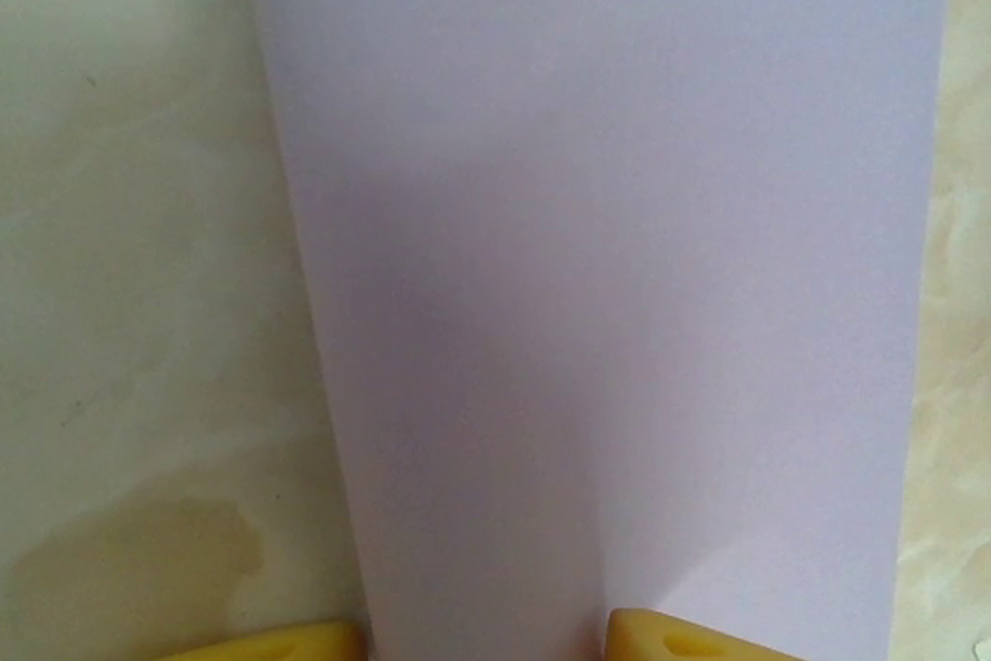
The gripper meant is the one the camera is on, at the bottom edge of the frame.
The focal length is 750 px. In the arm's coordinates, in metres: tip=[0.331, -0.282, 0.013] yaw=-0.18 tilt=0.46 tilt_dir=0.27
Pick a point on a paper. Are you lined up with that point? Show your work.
Paper: at (608, 157)
Where the gripper would land: (472, 640)
Offset right in the picture ≈ 0.017 m
Offset up in the picture ≈ 0.059 m
Picture right, in the arm's axes = (cos(yaw), sin(yaw)) = (cos(-0.18), sin(-0.18)) = (0.984, -0.179)
Picture up, in the arm's axes = (-sin(yaw), cos(yaw)) = (0.179, 0.984)
Move = offset right × picture right + offset up × picture up = 0.017 × (0.984, -0.179) + 0.059 × (0.179, 0.984) = (0.027, 0.055) m
New position = tip + move = (0.331, -0.282) + (0.027, 0.055) = (0.358, -0.227) m
Length of the move = √(0.027² + 0.055²) = 0.061 m
Lined up (within 0.02 m)? 0.061 ≥ 0.02, so no
